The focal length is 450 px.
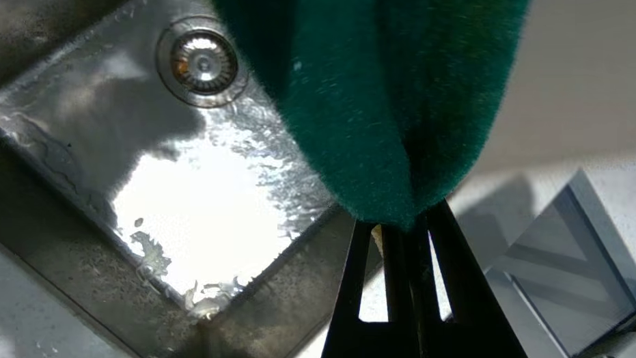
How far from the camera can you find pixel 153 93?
1.983 feet

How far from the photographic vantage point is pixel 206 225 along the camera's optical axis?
620 millimetres

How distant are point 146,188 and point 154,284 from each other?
125 mm

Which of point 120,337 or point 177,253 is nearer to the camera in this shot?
point 120,337

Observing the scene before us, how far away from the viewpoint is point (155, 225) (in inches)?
23.75

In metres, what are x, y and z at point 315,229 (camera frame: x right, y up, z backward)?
(-0.002, -0.074, -0.648)

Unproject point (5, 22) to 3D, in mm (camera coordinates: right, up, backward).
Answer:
(-280, 140, -442)

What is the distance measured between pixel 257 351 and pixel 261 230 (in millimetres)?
191

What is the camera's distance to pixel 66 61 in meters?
0.575

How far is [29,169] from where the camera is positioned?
55.4cm

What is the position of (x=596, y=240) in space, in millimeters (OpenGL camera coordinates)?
(415, -91, -621)

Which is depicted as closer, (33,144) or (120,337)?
(120,337)

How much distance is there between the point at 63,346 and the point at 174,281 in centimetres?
23.6

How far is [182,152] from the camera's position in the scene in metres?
0.613

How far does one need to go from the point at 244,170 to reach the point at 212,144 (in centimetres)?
5.3

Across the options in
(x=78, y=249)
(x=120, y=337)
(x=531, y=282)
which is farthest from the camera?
(x=531, y=282)

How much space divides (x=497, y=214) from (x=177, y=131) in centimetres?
42.1

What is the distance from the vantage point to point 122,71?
594 millimetres

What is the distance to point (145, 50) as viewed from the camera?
600mm

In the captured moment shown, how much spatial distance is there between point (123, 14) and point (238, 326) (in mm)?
416

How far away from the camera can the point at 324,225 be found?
0.648 m

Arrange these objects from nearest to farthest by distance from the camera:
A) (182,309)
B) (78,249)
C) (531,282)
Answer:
(78,249), (182,309), (531,282)
